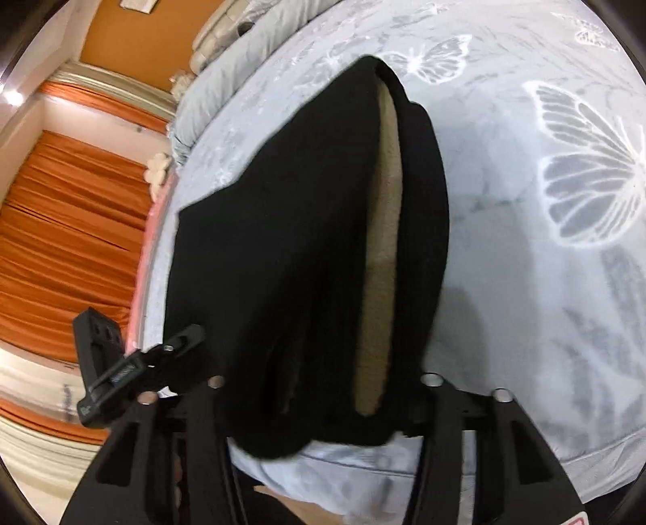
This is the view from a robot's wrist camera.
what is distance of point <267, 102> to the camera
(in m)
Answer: Its depth is about 0.380 m.
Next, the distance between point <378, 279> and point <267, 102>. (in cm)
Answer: They're about 43.7 cm apart.
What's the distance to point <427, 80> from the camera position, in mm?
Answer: About 140 mm from the camera.
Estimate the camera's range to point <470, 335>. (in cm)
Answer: It's about 9.1 cm away.
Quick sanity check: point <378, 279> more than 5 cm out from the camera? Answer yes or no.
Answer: yes
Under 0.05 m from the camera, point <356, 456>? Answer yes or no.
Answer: no
